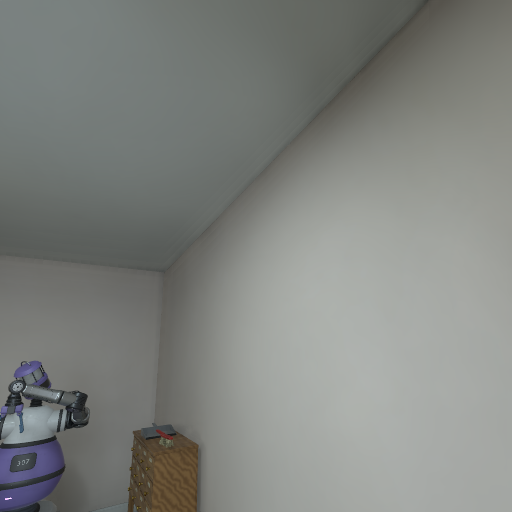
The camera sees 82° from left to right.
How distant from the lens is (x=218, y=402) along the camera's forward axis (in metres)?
2.00

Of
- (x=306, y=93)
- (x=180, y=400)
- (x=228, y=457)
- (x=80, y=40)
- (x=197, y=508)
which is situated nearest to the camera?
(x=80, y=40)

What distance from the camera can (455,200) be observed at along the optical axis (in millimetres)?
849

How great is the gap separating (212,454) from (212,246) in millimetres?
1499

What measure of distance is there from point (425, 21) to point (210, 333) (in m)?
2.10

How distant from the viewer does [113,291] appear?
3.54 meters

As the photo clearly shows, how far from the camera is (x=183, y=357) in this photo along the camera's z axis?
2.76m

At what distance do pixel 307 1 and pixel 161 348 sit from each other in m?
3.43

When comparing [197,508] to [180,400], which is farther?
[180,400]

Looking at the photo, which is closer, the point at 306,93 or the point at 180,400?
the point at 306,93

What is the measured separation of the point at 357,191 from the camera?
117.6 centimetres

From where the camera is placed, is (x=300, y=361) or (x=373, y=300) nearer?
(x=373, y=300)

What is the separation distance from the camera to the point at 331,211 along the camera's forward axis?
1291 millimetres

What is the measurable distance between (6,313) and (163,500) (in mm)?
2407

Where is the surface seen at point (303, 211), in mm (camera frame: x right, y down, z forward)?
(235, -221, 1465)

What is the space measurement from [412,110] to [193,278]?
2247 mm

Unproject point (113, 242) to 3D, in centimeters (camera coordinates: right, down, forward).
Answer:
(-139.8, -13.2, 290.0)

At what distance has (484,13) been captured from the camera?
85.0 centimetres

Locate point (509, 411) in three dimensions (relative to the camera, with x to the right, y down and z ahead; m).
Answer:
(0.586, 0.359, 0.683)

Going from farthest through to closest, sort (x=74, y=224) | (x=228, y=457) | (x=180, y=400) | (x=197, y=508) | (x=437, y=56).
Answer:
(x=180, y=400), (x=74, y=224), (x=197, y=508), (x=228, y=457), (x=437, y=56)

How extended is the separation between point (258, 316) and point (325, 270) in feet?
1.92

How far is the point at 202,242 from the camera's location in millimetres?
2732

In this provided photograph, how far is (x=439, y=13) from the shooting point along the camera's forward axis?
38.29 inches
